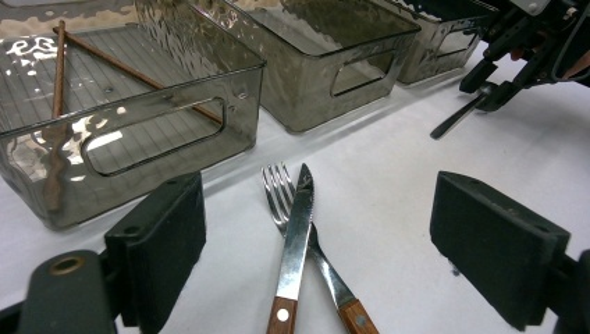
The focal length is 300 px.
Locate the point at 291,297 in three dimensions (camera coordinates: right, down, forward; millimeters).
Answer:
(-2, 72, 167)

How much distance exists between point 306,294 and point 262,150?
0.399ft

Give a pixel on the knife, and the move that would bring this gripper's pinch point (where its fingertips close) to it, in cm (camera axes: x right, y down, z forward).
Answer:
(295, 235), offset (-0.9, 3.7, 8.2)

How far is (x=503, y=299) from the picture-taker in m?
0.07

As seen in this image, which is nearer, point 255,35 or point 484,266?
point 484,266

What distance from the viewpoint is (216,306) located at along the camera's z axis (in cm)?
16.5

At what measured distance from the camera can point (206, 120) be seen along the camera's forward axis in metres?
0.27

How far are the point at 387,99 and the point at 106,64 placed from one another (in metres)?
0.30

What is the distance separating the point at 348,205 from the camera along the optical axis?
22.8 cm

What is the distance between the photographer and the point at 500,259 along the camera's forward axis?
7.2 centimetres

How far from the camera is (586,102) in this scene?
16.47 inches

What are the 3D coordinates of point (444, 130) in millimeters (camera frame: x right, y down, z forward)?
(156, -39, 313)

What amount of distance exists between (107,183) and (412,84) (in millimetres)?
342

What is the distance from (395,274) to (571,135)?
0.32 meters

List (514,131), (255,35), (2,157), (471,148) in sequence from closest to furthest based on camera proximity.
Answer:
(2,157) < (255,35) < (471,148) < (514,131)

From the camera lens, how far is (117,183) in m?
0.18

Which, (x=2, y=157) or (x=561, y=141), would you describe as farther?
(x=561, y=141)

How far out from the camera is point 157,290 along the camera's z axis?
6.7 cm
